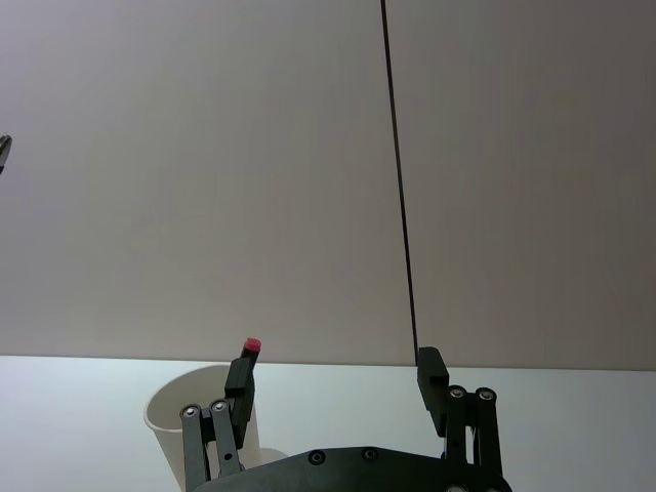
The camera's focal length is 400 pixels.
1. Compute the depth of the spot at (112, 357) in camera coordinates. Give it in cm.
68.3 cm
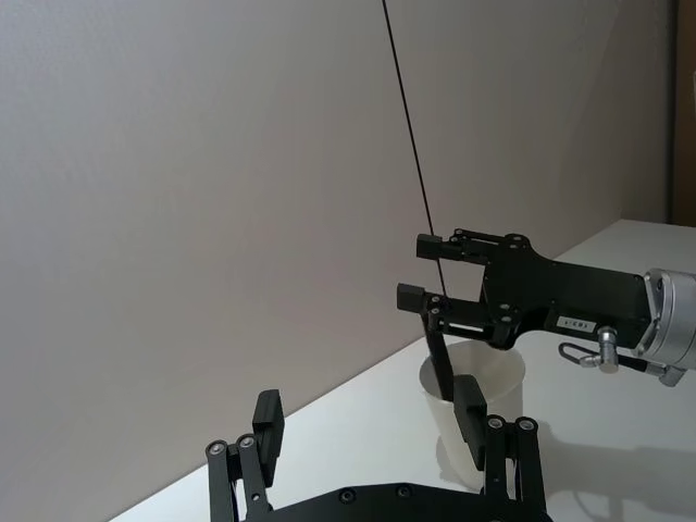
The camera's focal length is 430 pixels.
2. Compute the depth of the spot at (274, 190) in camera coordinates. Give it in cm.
49.8 cm
